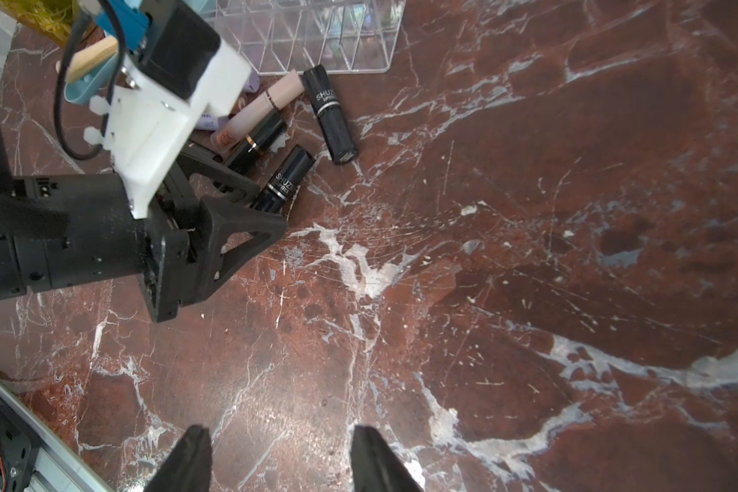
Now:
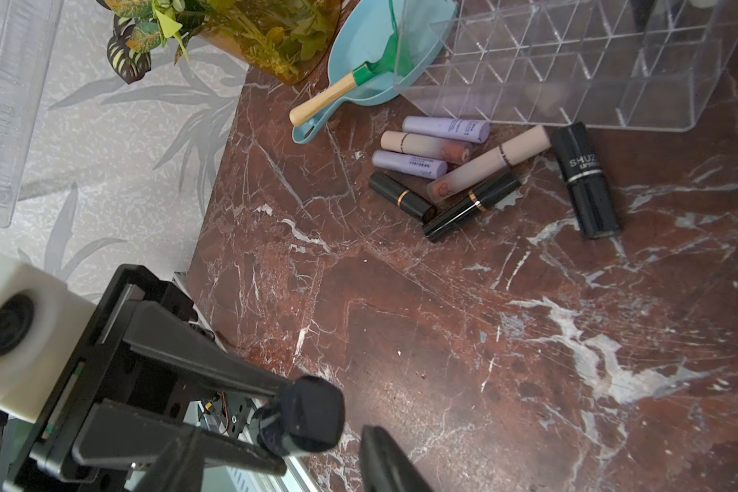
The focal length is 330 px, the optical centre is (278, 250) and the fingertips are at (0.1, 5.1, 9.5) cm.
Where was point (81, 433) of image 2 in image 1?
out of view
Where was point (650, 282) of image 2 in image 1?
[379, 192]
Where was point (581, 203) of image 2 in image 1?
[327, 131]
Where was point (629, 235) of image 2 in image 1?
[363, 157]
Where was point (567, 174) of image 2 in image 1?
[317, 111]
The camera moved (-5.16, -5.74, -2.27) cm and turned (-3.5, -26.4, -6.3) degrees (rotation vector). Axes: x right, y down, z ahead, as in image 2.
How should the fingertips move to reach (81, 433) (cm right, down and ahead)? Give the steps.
In image 1: out of view, so can't triangulate
Depth ≈ 13.0 cm
Right of the camera ≈ -7.7 cm
Down from the camera ≈ 6.7 cm
From the fingertips = (right, down, depth) - fingertips = (-7.7, 6.7, 13.0) - (0.1, 5.1, 9.5) = (-7.8, 1.6, 3.5) cm
Would closing now pinch that exact spot? no
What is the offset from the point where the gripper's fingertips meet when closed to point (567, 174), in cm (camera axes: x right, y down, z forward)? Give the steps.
In image 1: (317, 111)
Lens distortion: small
With the camera's turn undone = (317, 111) rotated by (3.5, 26.4, 6.3) degrees = (520, 71)
Parallax in y = 71 - 174 = -103 px
Pixels from centre = 71 - 250 = -179 px
Depth = (focal length × move down - pixels from centre × move ahead) / parallax = (330 × (-5.74) - (-179) × (-2.27)) / (-103) = (-1894.2 - 406.33) / (-103) = -2300.53 / (-103) = 22.3 cm
Right of the camera ≈ 19.6 cm
Down from the camera ≈ -4.8 cm
From the fingertips = (right, down, depth) - fingertips = (19.6, -4.8, 22.3) - (0.1, 5.1, 9.5) = (19.5, -9.9, 12.8) cm
Would closing now pinch that exact spot? no
